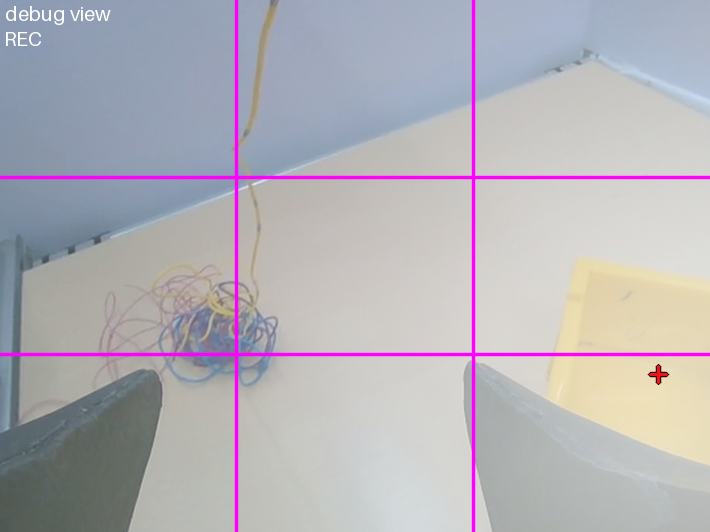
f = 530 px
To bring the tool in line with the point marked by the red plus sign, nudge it right.
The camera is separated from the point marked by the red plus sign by 344 millimeters.
